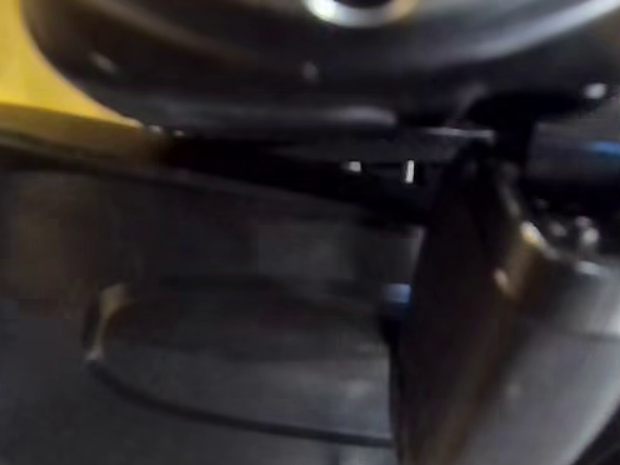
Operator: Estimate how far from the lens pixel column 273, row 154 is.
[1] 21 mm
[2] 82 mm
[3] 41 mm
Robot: [2]
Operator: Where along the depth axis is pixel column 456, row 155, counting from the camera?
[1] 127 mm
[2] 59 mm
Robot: [2]
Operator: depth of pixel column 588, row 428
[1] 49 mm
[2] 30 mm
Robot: [1]
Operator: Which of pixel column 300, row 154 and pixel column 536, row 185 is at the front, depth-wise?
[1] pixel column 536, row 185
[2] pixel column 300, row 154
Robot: [1]
